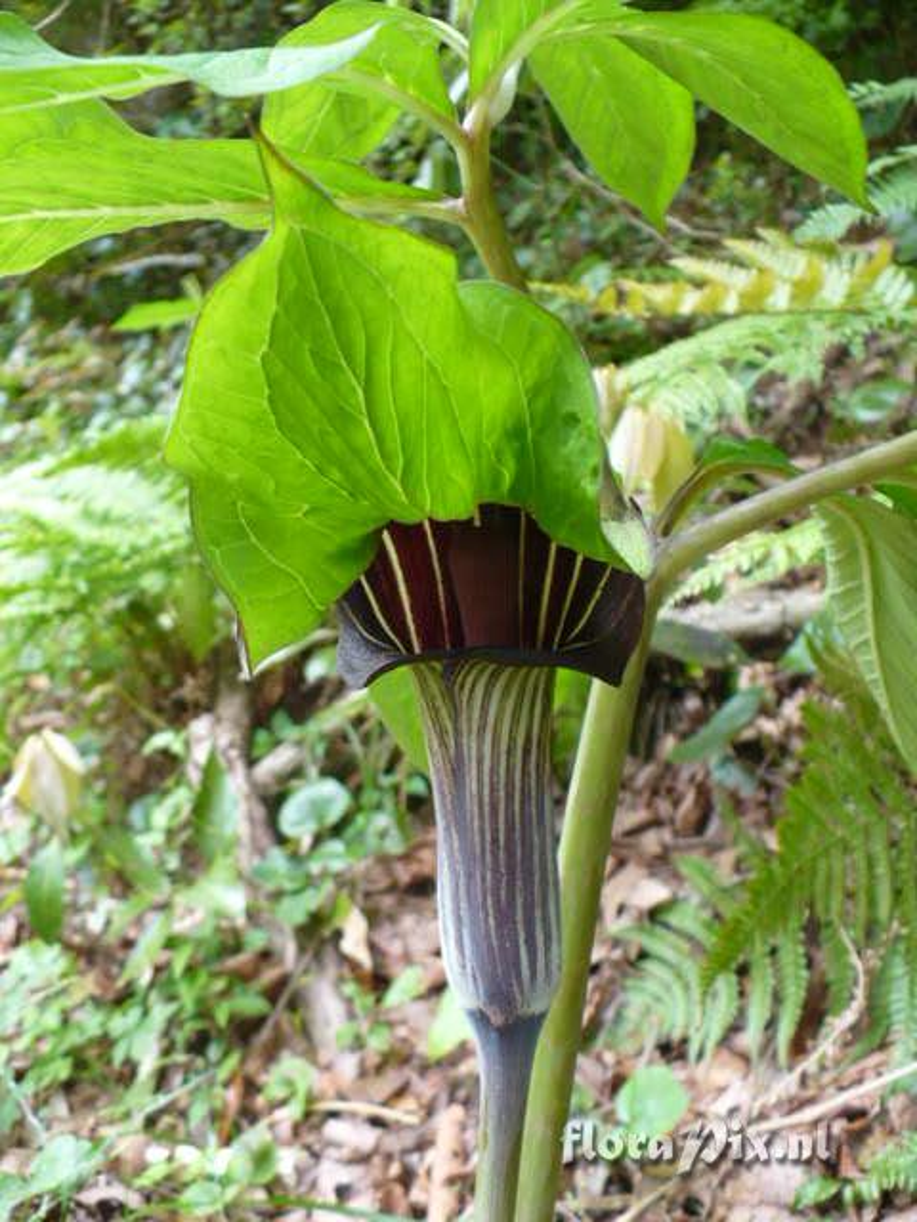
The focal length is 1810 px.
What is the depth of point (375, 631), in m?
0.329
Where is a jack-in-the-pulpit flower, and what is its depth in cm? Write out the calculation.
Position in the image: (421, 552)
Edge pixels: (268, 155), (505, 1217)
Apparent span = sqrt((505 - 268)**2 + (1217 - 155)**2) = 1088 px
Actual span ~ 18.3 cm
Depth = focal length * actual span / apparent span = 1810 * 18.3 / 1088 = 30.4 cm
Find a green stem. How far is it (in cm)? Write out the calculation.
Position in the image: (579, 927)
Edge pixels: (528, 1219), (654, 594)
Apparent span = sqrt((654 - 528)**2 + (1219 - 594)**2) = 638 px
Actual span ~ 12.4 cm
Depth = focal length * actual span / apparent span = 1810 * 12.4 / 638 = 35.2 cm
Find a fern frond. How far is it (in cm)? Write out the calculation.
Position in the image: (740, 361)
Edge pixels: (614, 400), (916, 312)
Apparent span = sqrt((916 - 614)**2 + (400 - 312)**2) = 315 px
Actual span ~ 12.1 cm
Depth = focal length * actual span / apparent span = 1810 * 12.1 / 315 = 69.5 cm
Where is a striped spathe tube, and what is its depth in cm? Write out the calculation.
Position in the image: (493, 753)
Edge pixels: (482, 506), (482, 1205)
Apparent span = 1205 - 506 = 699 px
Actual span ~ 12.5 cm
Depth = focal length * actual span / apparent span = 1810 * 12.5 / 699 = 32.4 cm
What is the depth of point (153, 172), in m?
0.315
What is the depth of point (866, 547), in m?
0.357
